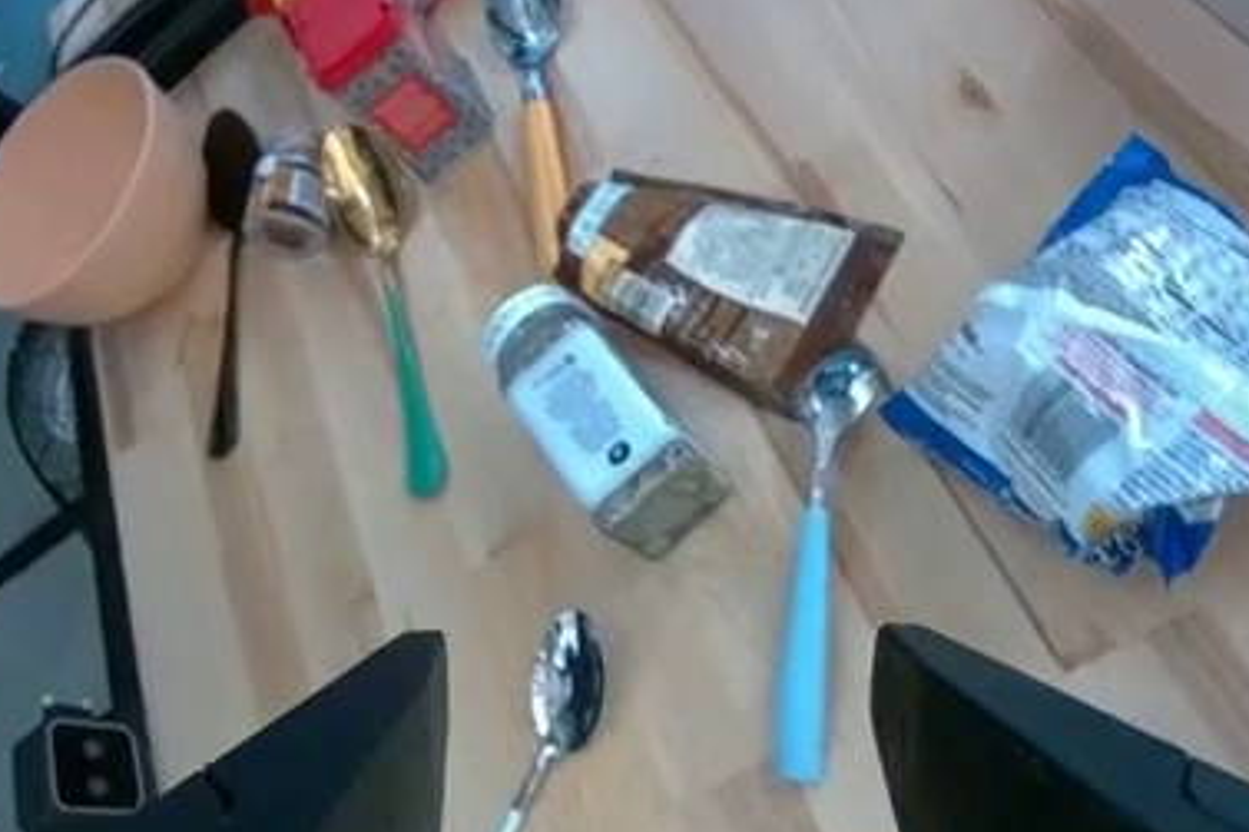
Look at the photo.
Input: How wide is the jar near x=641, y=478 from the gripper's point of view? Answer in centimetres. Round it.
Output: 4
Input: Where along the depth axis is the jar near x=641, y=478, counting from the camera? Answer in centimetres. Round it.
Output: 37
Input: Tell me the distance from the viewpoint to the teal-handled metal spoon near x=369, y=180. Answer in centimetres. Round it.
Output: 52
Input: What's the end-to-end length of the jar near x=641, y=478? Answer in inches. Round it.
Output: 4
